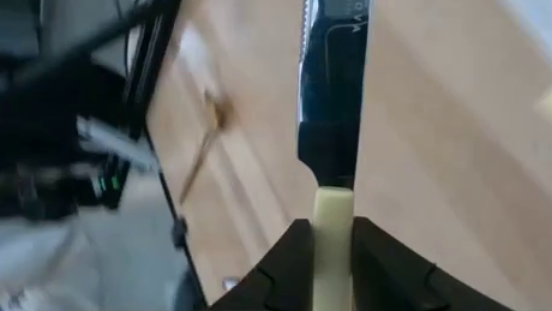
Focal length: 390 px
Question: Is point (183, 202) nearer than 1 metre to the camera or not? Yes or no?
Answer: Yes

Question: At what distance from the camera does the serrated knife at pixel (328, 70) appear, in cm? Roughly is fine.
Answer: I'd estimate 9 centimetres.

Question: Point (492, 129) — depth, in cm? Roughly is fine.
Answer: It's 21 centimetres away.

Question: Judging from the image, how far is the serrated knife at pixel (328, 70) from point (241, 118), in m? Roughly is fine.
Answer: It's about 0.35 metres.

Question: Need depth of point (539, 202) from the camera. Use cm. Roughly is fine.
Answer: Point (539, 202) sits about 19 centimetres away.

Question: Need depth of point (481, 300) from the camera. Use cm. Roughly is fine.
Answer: Close to 6 centimetres.

